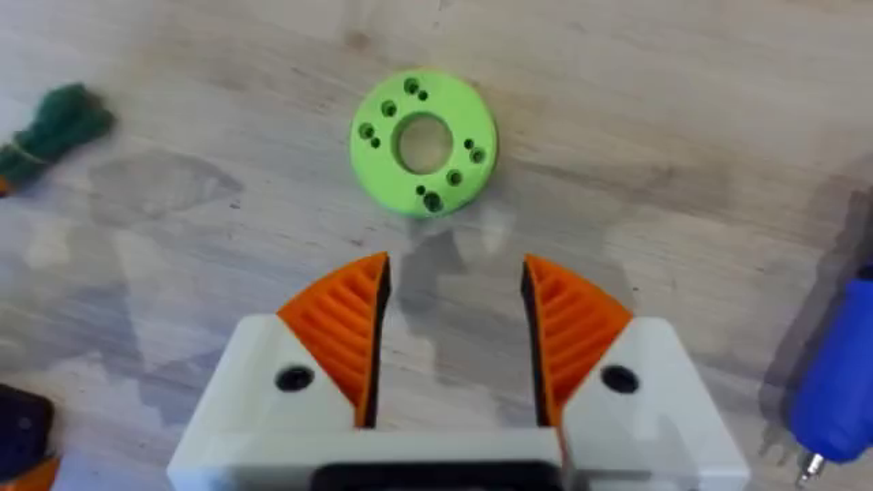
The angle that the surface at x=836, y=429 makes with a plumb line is 65°.
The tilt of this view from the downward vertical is 7°.
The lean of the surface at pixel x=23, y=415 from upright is 77°.
